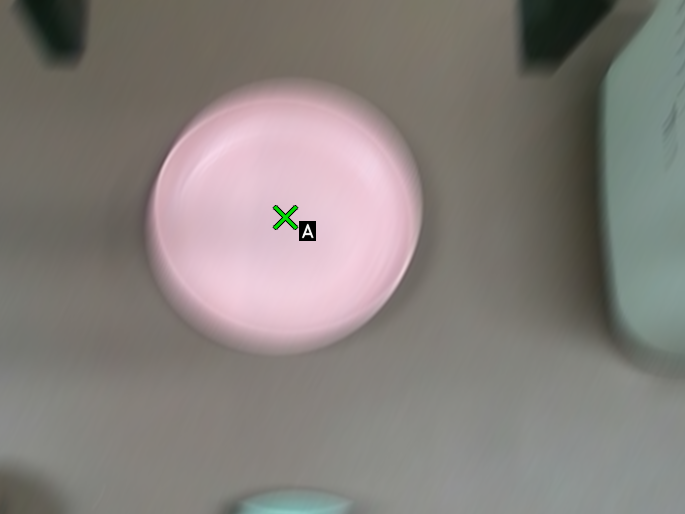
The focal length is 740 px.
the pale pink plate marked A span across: 0.201 m
